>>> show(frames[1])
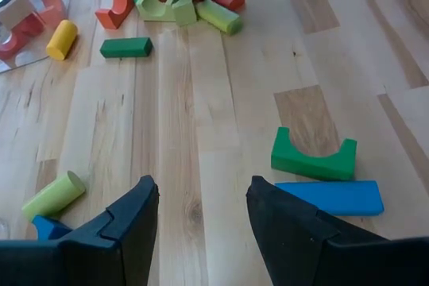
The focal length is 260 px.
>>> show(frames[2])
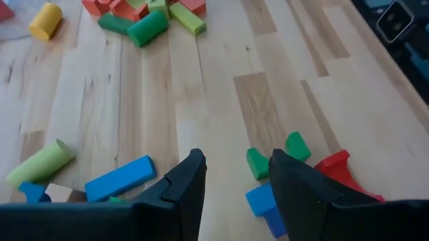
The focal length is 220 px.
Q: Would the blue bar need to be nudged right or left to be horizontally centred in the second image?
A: right
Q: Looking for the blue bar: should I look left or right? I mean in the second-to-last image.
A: right
